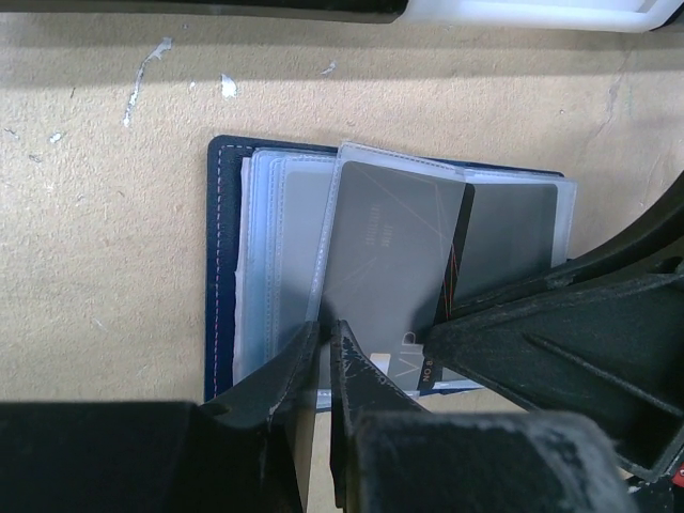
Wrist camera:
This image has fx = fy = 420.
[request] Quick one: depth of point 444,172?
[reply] 16.0 cm
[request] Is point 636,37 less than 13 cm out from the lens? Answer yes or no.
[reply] No
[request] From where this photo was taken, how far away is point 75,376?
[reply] 13.3 cm
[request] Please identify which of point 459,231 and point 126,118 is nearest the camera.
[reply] Point 126,118
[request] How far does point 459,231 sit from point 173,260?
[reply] 10.7 cm
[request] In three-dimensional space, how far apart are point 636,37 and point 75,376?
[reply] 28.5 cm
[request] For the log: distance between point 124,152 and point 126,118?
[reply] 1.0 cm
